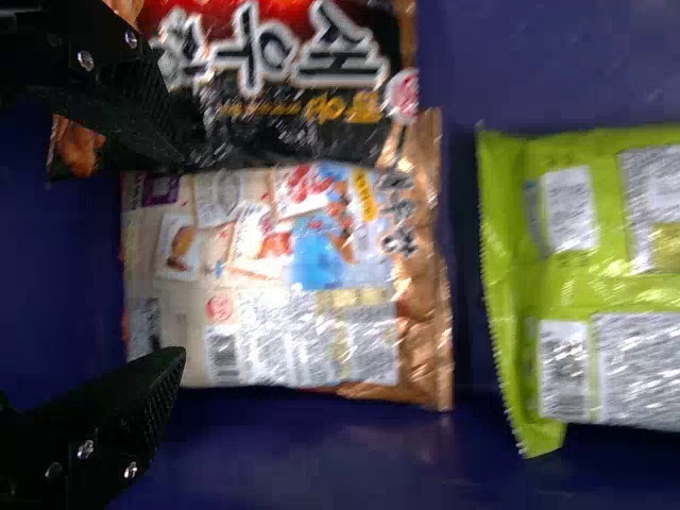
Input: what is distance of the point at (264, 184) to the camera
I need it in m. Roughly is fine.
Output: Somewhere near 0.25m.
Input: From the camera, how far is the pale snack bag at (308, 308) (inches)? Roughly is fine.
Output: Roughly 9in.
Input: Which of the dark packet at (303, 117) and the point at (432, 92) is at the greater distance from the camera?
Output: The point at (432, 92) is farther.
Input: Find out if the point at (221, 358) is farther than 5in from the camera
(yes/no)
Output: yes
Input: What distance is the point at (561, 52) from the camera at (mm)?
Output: Looks like 237mm.
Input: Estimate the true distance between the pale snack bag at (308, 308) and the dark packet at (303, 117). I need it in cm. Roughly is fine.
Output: Just about 11cm.
